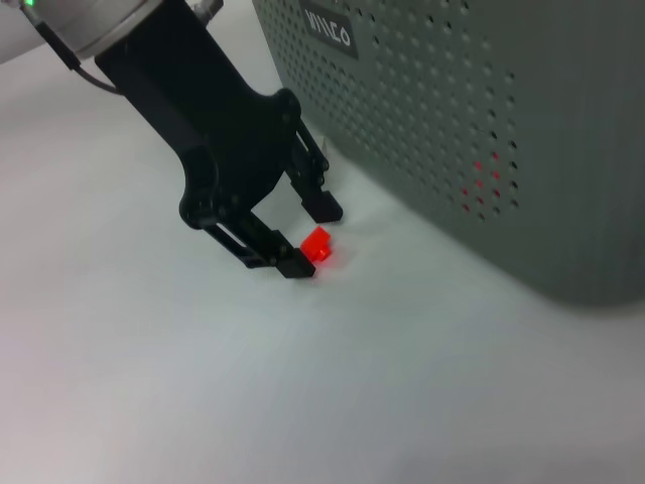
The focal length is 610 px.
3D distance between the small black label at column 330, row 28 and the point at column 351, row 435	0.200 metres.
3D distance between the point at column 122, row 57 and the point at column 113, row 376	0.177 metres.
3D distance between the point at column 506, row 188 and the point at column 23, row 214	0.362 metres.
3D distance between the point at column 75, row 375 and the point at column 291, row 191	0.168 metres.
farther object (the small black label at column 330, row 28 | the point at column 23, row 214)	The point at column 23, row 214.
